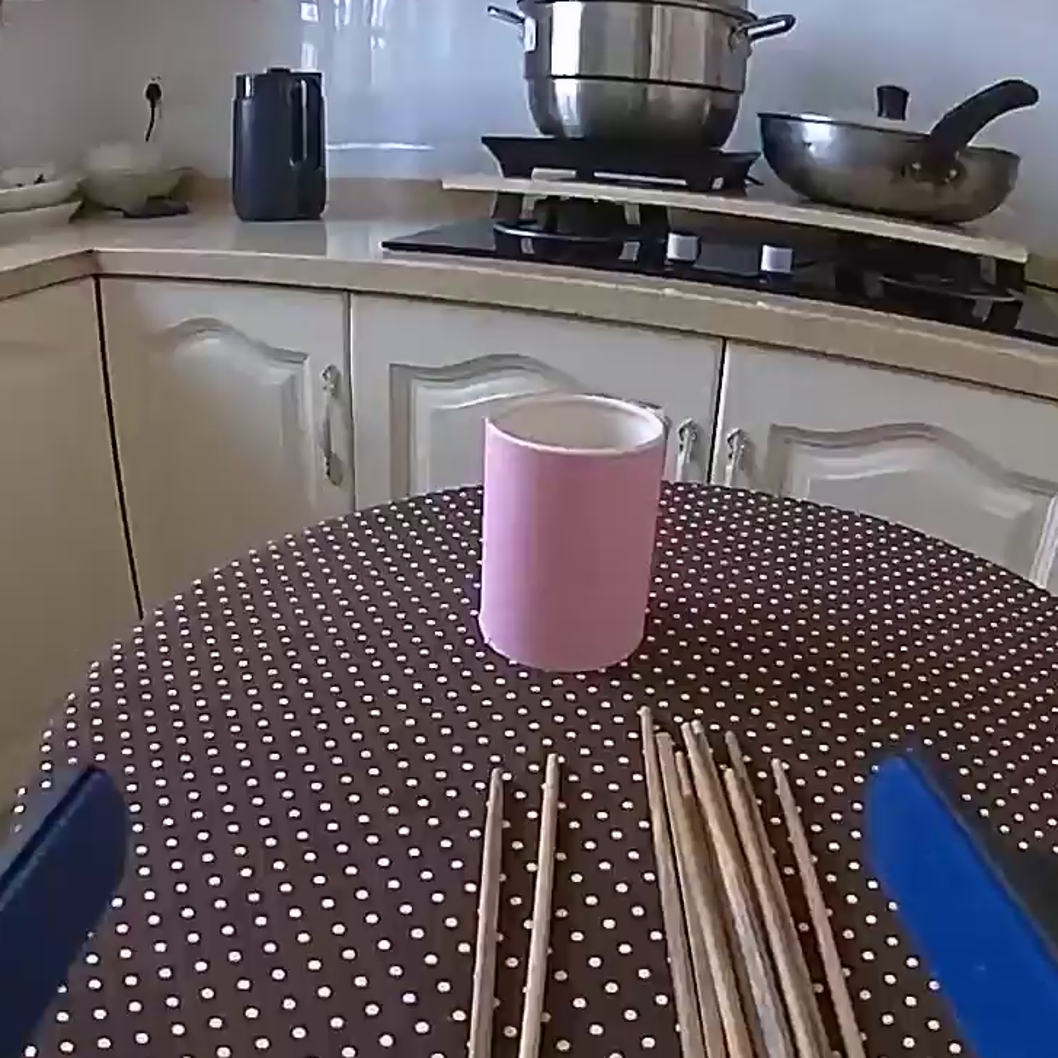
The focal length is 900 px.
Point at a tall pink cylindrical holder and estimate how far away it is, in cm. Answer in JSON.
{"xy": [572, 466], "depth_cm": 37.2}
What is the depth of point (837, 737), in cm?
36.9
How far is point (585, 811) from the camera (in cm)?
32.8
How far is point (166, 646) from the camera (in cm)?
41.6
